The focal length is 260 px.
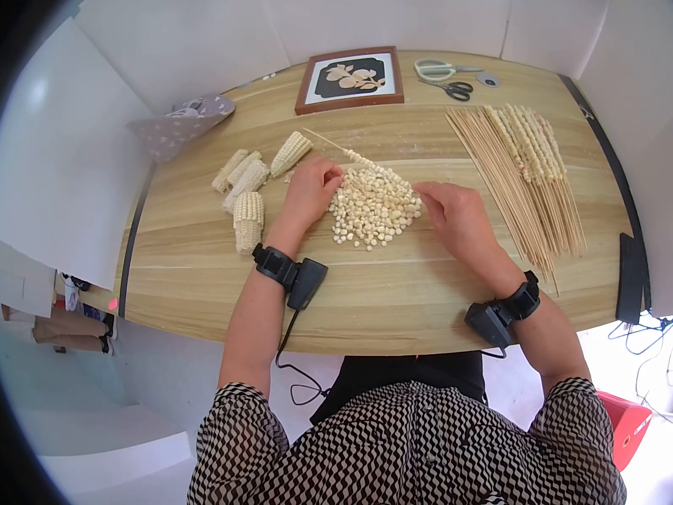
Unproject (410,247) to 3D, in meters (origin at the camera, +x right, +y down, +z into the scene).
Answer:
(0.102, -0.006, 0.350)

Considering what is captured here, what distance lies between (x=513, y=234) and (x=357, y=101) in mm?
378

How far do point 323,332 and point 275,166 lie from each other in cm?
27.9

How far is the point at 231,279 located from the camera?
409 millimetres

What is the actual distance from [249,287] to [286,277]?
5.3cm

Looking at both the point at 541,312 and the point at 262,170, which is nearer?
the point at 541,312

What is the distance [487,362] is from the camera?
2.896 ft

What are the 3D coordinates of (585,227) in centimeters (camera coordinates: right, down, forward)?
(41.1, -4.3, 27.8)

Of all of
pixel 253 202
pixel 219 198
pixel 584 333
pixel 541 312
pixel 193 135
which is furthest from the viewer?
pixel 584 333

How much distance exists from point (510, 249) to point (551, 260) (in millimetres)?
74

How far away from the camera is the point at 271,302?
0.326 metres

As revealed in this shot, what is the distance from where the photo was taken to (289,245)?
333 mm

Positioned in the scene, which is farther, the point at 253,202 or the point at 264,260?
the point at 253,202

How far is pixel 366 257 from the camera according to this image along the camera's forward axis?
1.183 ft

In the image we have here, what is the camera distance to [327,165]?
0.361 meters

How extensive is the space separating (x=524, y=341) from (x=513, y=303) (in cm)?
6.8

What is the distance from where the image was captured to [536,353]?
0.753 ft

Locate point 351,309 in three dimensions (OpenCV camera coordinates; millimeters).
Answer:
(20, 77, 343)

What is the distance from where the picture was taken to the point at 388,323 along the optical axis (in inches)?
12.83

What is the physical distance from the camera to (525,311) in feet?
0.745

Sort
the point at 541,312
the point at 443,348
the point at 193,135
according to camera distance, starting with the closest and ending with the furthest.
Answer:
the point at 541,312
the point at 443,348
the point at 193,135

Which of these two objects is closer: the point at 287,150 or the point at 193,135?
the point at 287,150

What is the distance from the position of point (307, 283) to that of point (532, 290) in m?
0.281
